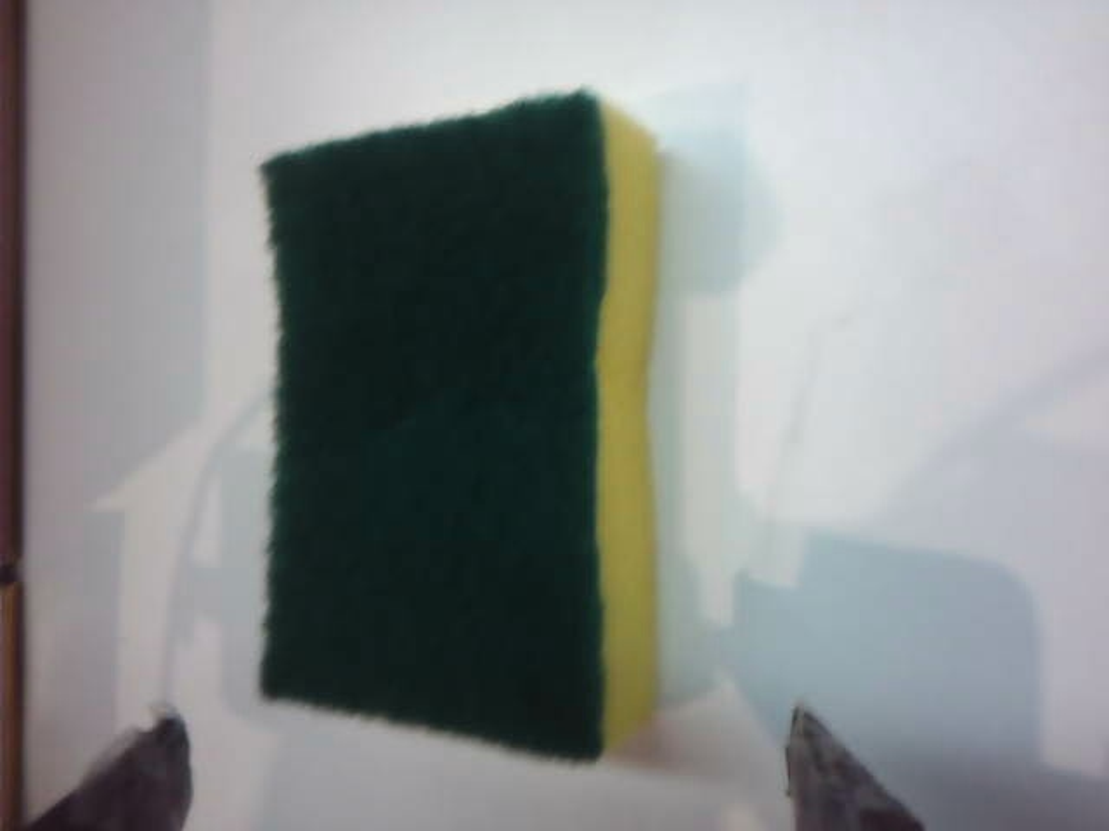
[request] How much is the width of the sponge @ (463, 506)? Roughly is fine.
[reply] 7 centimetres
[request] I want to know how far the sponge @ (463, 506) is from the camera. Roughly is fine.
[reply] 14 centimetres
[request] Next: overall length of the sponge @ (463, 506). Roughly is fine.
[reply] 11 centimetres
